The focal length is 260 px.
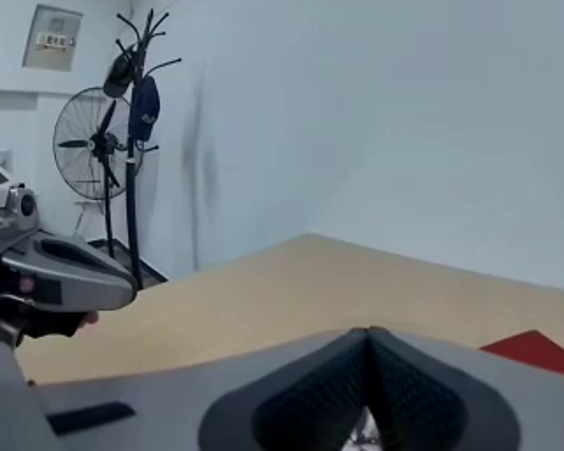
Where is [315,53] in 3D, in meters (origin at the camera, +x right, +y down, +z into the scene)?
(0.101, -0.703, 0.962)

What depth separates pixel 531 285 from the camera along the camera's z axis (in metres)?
0.562

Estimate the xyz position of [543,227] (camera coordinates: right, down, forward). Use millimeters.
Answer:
(749, 24, 529)

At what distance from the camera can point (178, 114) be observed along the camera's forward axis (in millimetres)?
1683

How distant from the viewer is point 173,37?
1695 mm

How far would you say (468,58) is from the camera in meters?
0.590

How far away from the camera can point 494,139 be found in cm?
59.0

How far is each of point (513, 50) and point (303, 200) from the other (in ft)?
3.138

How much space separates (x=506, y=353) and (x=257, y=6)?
1648mm

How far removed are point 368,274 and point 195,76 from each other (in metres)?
1.528

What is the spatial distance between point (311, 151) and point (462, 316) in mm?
810

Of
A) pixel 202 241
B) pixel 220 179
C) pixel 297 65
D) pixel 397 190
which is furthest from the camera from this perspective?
pixel 202 241

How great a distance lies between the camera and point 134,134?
4.094ft

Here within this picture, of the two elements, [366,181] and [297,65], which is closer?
[366,181]

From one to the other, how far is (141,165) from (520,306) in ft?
8.155

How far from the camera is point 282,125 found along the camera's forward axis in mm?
1130

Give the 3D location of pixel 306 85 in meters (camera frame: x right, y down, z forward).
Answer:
(0.077, -0.577, 1.014)

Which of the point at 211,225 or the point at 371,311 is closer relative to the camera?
the point at 371,311

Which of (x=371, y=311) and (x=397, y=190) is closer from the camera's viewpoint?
(x=371, y=311)

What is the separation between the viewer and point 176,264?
6.400 ft

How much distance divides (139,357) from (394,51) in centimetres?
107.0

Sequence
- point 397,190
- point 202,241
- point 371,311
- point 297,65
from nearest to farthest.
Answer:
1. point 371,311
2. point 397,190
3. point 297,65
4. point 202,241

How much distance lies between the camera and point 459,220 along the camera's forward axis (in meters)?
0.708
